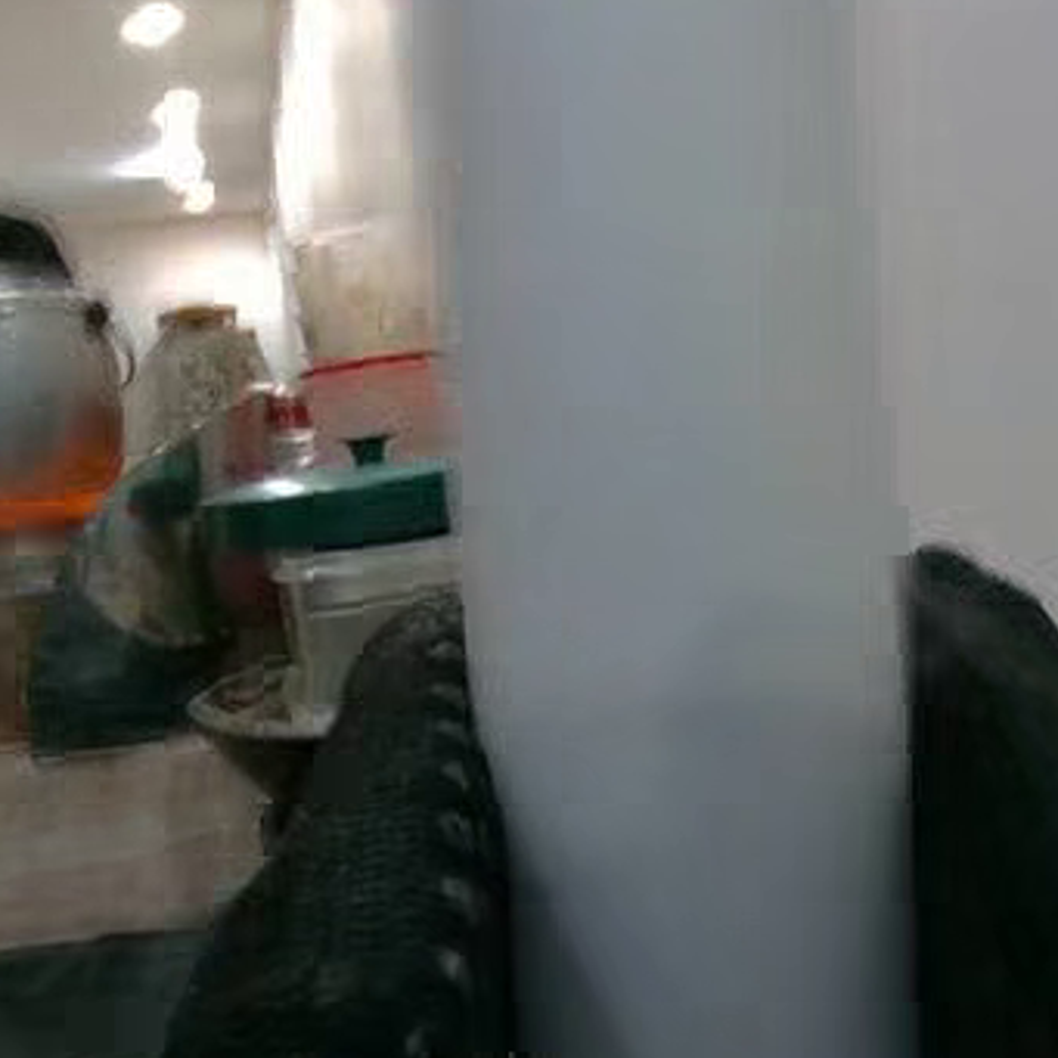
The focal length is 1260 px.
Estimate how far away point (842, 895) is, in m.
0.071
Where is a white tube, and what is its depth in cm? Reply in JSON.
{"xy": [681, 532], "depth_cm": 6.8}
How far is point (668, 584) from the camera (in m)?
0.068
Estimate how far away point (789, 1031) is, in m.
0.071
